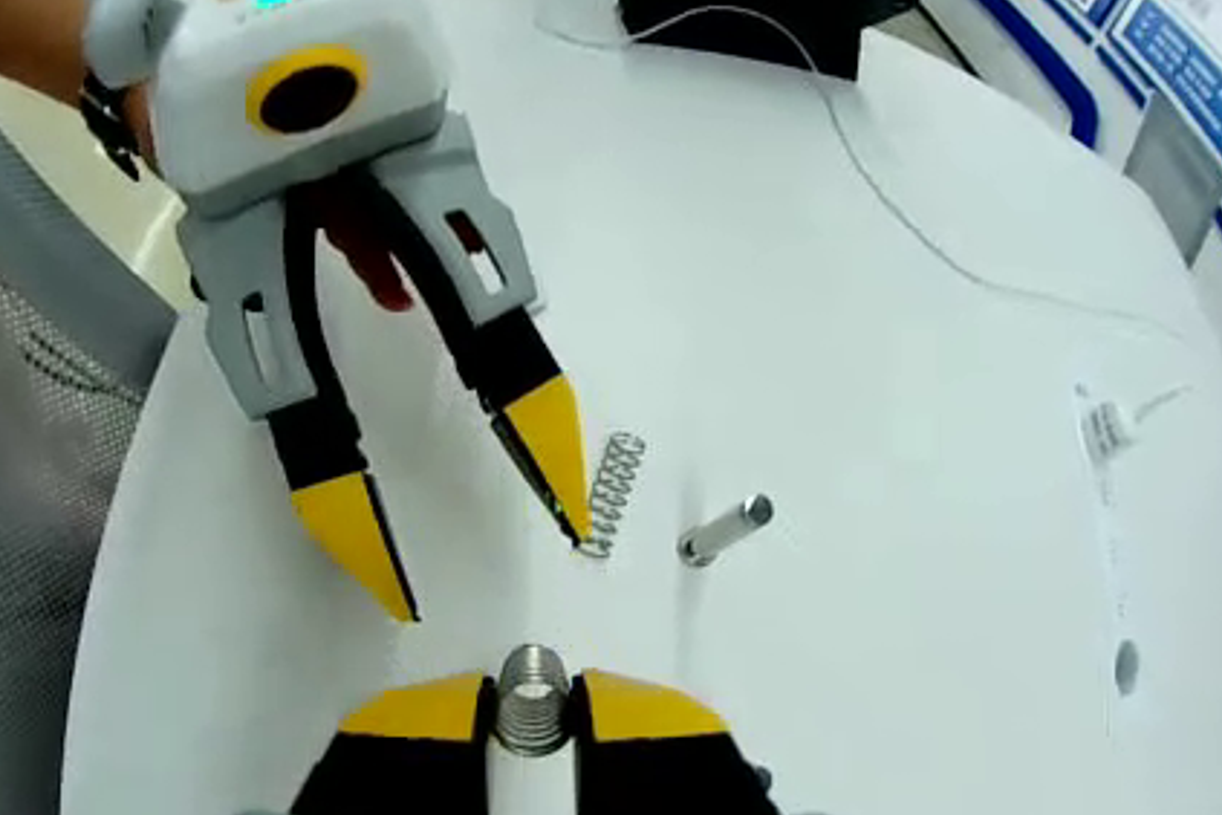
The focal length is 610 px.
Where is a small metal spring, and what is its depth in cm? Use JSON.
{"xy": [622, 455], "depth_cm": 25.0}
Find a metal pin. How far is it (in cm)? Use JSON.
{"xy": [738, 524], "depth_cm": 19.6}
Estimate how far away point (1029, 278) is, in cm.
37.2
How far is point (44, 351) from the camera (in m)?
0.22
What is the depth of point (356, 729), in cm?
7.7
